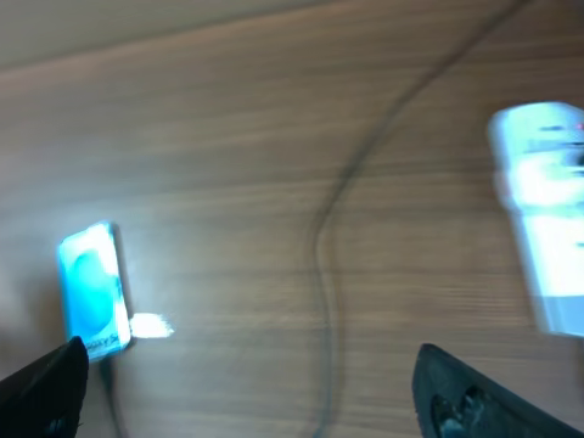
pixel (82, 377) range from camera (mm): 89
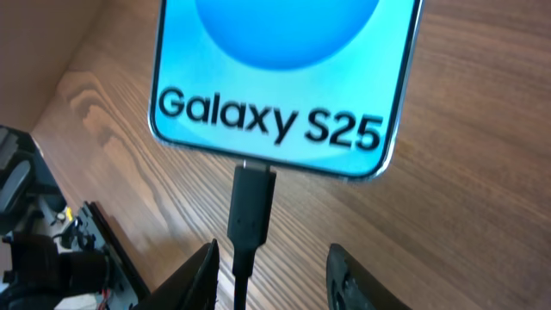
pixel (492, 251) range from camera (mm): 237
